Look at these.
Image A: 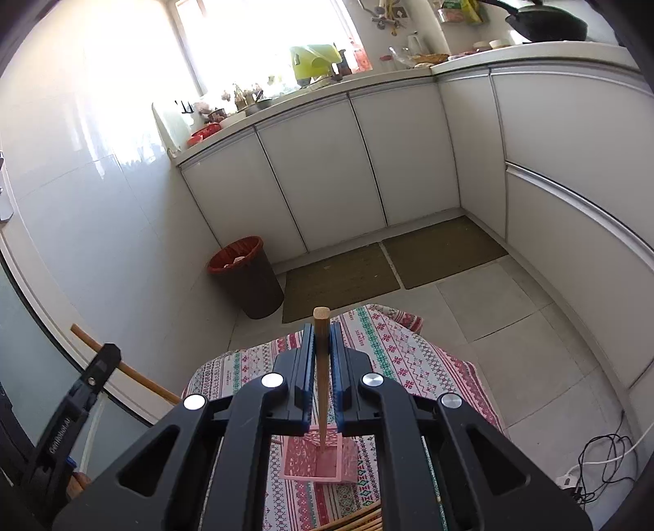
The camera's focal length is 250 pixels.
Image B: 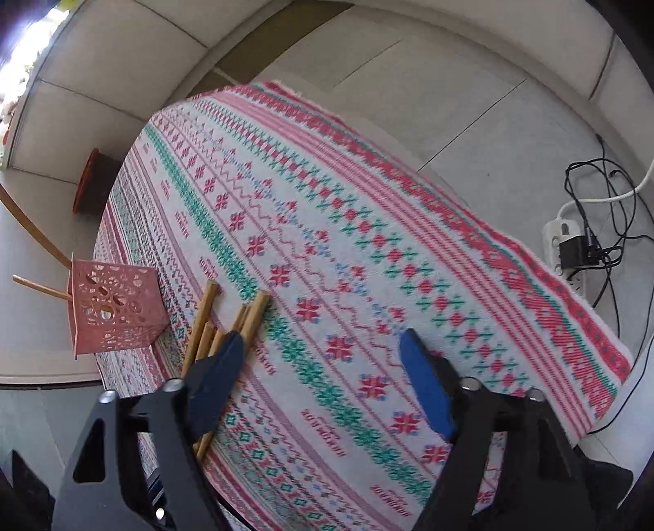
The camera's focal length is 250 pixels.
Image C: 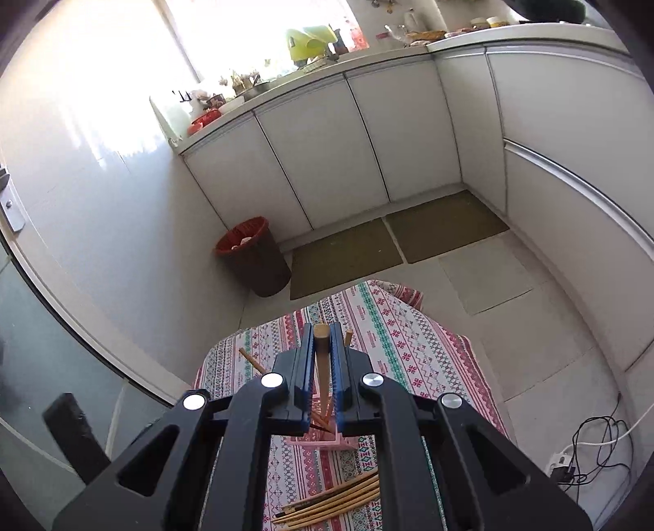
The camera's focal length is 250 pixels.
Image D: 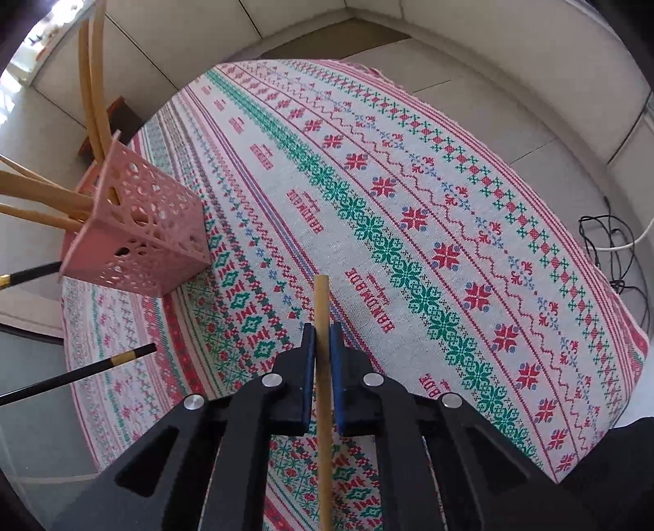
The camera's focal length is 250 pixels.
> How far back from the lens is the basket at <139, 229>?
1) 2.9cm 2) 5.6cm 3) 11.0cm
3
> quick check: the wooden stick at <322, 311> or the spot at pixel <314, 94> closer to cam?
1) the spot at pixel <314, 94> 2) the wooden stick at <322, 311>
2
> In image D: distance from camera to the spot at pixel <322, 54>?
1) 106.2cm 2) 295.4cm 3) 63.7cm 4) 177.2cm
3
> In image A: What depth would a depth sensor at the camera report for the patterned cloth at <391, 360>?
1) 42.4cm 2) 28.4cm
1
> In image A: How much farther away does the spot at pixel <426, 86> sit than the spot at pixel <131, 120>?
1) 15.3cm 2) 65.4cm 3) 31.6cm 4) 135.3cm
1
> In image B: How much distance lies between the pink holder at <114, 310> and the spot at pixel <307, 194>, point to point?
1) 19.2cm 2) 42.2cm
1
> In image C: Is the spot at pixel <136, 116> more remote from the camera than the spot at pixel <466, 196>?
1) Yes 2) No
2
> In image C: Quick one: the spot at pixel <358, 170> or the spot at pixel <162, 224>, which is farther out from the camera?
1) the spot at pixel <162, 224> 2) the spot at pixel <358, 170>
2
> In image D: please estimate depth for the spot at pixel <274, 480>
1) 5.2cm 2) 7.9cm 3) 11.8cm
3
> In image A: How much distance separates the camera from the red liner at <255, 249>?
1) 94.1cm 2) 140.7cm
1
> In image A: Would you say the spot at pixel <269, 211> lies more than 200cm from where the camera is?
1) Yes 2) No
2
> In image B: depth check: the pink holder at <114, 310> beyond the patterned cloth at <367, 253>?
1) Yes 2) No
1
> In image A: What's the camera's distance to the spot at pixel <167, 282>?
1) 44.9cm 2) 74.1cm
2
